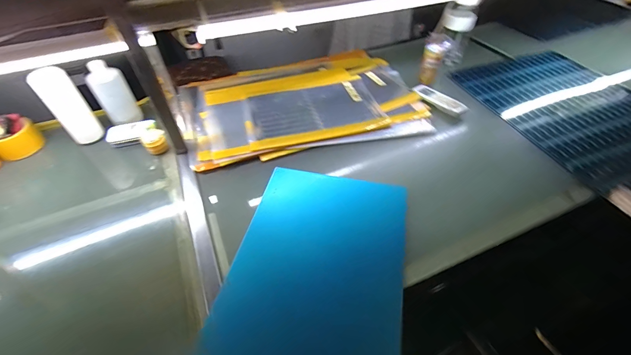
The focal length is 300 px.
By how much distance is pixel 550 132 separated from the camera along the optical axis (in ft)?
2.490

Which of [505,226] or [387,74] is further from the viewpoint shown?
[387,74]

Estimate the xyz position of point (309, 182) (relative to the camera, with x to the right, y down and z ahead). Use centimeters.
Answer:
(-1.3, 1.1, 66.3)

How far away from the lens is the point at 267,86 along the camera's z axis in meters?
0.885

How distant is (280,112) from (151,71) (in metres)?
0.354

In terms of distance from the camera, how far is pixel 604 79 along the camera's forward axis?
4.581 ft

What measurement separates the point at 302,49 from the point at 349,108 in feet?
3.854

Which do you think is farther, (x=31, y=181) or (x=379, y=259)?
(x=31, y=181)

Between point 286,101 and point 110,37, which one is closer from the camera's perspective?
point 110,37

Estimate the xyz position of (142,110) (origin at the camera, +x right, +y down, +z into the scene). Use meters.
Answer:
(-0.494, -0.191, 0.863)

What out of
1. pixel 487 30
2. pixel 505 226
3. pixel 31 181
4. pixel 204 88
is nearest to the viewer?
pixel 505 226

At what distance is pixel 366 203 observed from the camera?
629 mm

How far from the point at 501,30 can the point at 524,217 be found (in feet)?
3.176

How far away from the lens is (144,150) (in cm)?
73.0

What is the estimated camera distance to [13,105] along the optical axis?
713 mm

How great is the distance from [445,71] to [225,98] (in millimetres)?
742

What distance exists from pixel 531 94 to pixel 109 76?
1.119m

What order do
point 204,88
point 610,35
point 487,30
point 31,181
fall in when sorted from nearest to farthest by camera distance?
1. point 31,181
2. point 204,88
3. point 487,30
4. point 610,35

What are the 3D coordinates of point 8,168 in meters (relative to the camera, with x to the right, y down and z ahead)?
(-0.689, -0.020, 0.680)

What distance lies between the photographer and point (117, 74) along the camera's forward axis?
2.332 ft

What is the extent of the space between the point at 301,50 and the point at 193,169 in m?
1.395

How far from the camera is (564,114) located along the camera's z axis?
0.812m

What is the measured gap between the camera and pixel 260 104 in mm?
842
